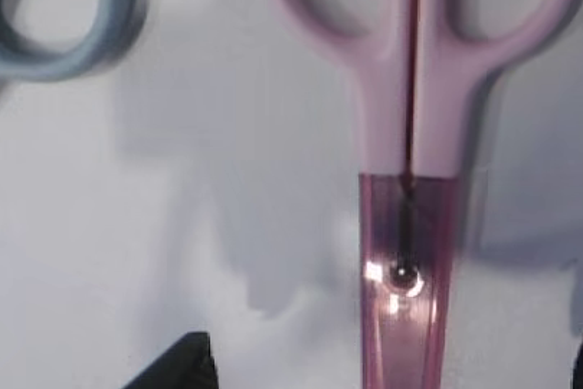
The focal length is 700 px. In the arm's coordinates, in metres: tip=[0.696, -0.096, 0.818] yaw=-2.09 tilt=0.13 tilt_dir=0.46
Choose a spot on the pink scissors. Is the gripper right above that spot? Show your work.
Pink scissors: at (409, 193)
Where the gripper would land: (397, 303)
Gap right in the image ≈ 0.002 m
Gap up in the image ≈ 0.023 m
Image right, in the arm's axes = (cos(yaw), sin(yaw)) = (cos(-2.09), sin(-2.09)) = (-0.496, -0.868)
Image up, in the arm's axes = (-sin(yaw), cos(yaw)) = (0.868, -0.496)
Move = gap right · image right + gap up · image up = 0.002 · (-0.496, -0.868) + 0.023 · (0.868, -0.496) = (0.019, -0.013) m
New position = tip + move = (0.696, -0.096) + (0.019, -0.013) = (0.715, -0.109) m
Length of the move = √(0.019² + (-0.013)²) = 0.023 m
Lined up (within 0.02 m)? 0.023 ≥ 0.02, so no
